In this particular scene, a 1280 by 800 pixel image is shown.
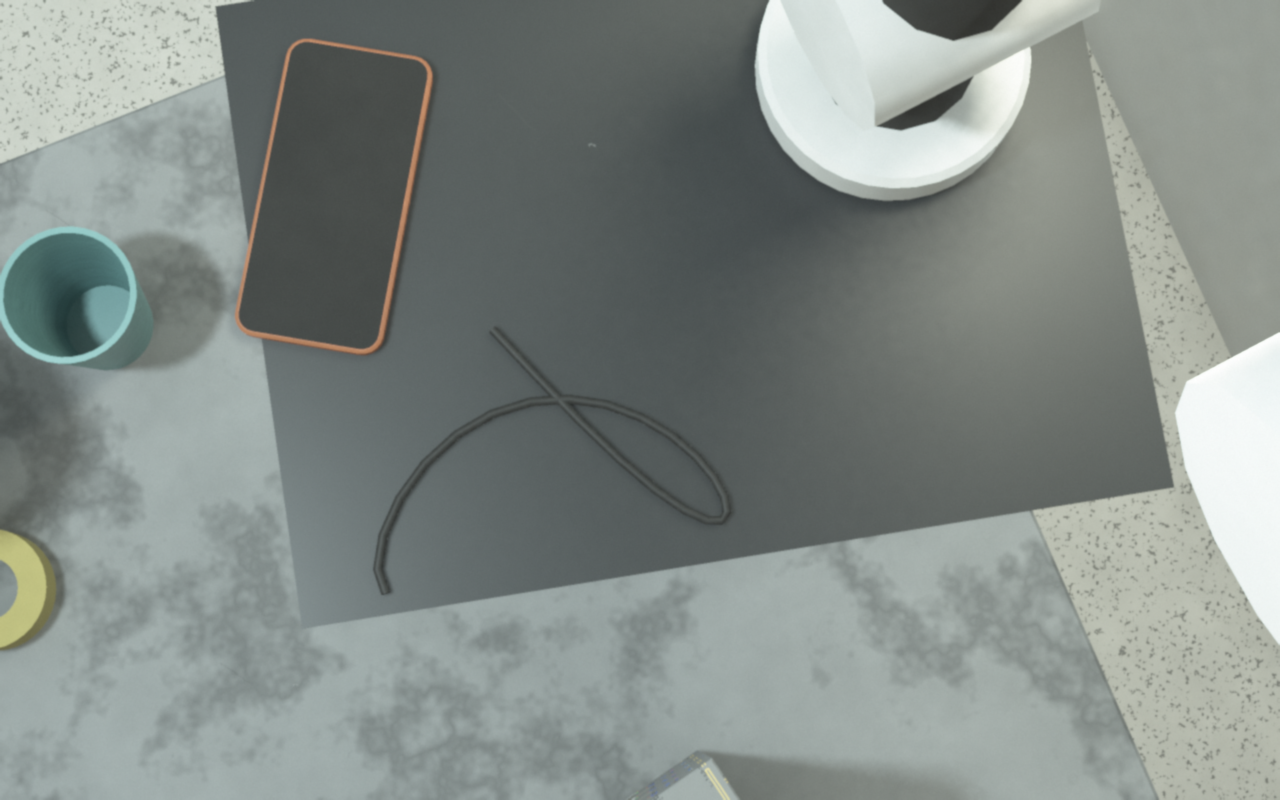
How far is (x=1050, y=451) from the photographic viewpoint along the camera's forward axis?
1.11 meters

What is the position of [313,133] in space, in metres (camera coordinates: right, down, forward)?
(-0.168, -0.137, 1.126)

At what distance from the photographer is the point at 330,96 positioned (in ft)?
3.70

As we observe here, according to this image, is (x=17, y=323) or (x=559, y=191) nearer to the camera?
(x=17, y=323)

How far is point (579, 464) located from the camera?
43.73 inches

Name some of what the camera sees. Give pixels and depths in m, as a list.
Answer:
- cup (74, 301): 1.117 m

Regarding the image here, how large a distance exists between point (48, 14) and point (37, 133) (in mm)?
103

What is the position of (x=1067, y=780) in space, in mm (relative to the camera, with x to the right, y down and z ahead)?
(212, 189, 1090)

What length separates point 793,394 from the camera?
3.662 ft

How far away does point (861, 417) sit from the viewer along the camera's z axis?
3.657 ft

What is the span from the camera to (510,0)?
114.5cm

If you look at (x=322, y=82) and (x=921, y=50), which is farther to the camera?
(x=322, y=82)

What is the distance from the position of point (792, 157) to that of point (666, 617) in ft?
0.80

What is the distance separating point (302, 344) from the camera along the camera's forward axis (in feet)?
3.65

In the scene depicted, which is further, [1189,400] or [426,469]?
[426,469]

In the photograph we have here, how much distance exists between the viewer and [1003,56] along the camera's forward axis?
0.97 meters

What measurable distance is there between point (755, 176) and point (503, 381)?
6.60 inches

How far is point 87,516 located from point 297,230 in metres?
0.18
